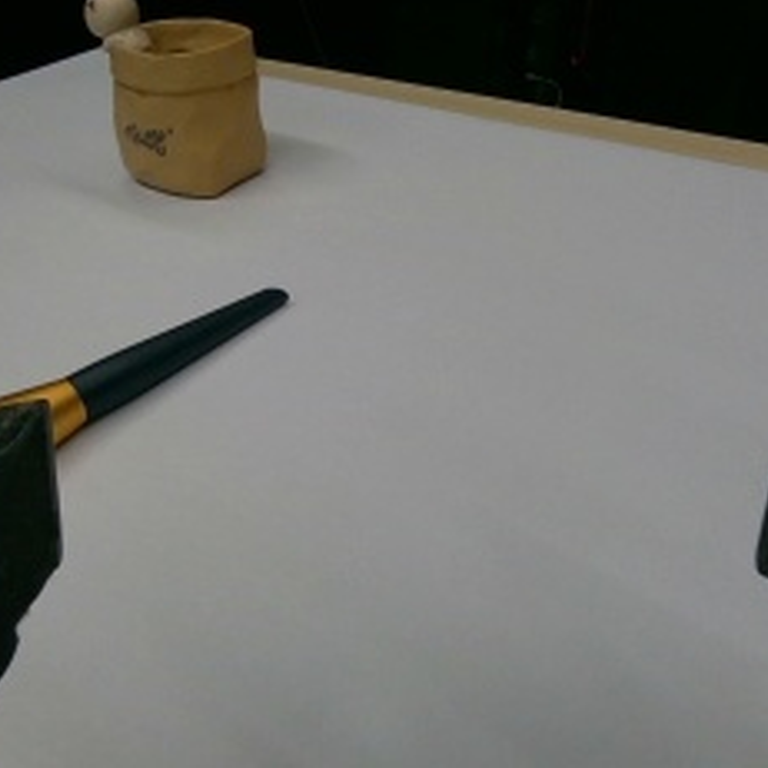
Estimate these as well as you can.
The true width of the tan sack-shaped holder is 7.7 centimeters.
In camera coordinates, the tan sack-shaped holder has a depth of 37.3 centimeters.
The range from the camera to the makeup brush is 24.9 centimeters.
